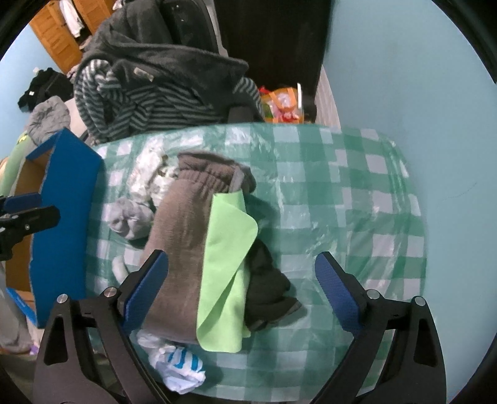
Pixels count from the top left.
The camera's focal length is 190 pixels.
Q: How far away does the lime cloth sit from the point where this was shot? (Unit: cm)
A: 16.9 cm.
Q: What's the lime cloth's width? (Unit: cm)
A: 4.4 cm.
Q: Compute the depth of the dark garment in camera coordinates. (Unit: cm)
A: 16.8 cm.
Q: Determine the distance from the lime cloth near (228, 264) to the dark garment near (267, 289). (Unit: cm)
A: 4.5 cm.
